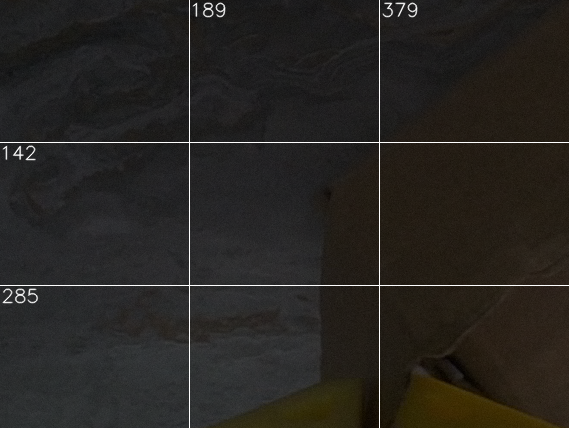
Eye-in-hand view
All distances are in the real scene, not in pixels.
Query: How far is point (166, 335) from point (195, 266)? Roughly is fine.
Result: 1 in
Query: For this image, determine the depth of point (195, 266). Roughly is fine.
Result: 11 in
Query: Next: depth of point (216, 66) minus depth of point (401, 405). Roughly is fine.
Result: 8 in
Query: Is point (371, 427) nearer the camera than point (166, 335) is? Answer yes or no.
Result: Yes
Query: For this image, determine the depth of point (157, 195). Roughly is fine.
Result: 11 in
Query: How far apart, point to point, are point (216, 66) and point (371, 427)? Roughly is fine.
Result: 8 in
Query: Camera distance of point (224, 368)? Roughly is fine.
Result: 11 in
